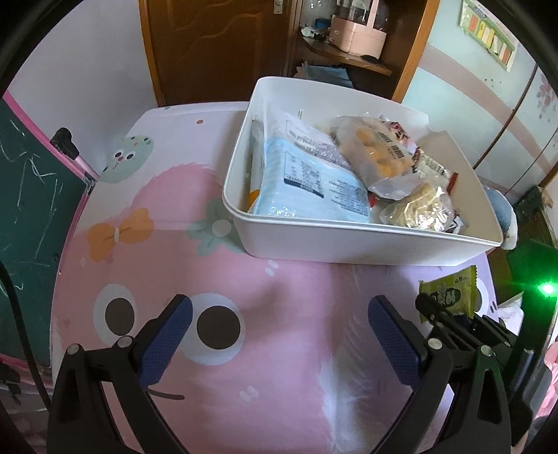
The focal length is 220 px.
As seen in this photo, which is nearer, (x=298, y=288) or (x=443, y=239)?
(x=443, y=239)

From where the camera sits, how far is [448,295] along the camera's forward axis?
0.488ft

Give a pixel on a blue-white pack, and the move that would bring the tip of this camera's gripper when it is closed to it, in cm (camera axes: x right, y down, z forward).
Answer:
[310,182], offset (2.7, -8.0, 4.1)

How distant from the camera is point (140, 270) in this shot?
0.635 ft

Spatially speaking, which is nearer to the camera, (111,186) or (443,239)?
(443,239)

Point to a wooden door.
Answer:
[209, 48]

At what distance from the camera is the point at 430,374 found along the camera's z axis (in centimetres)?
4.7

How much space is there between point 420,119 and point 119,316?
0.50m

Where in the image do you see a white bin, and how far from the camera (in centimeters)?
(348, 244), 16.3 centimeters

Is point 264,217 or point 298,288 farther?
point 298,288

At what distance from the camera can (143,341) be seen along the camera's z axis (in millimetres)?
66

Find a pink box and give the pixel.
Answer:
(359, 35)

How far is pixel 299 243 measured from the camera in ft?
0.55

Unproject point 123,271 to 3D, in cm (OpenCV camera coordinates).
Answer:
(-17.0, 3.8, 19.1)

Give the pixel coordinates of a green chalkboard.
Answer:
(27, 209)

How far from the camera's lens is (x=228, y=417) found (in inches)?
5.41

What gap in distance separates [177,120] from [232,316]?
34.4 cm

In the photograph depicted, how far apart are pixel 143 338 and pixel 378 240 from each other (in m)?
0.16

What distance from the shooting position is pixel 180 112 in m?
0.33

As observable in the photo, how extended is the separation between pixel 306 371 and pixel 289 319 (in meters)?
0.05

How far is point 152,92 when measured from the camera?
3.285 ft

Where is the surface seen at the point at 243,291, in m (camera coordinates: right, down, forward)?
(-0.032, 0.051, 0.196)
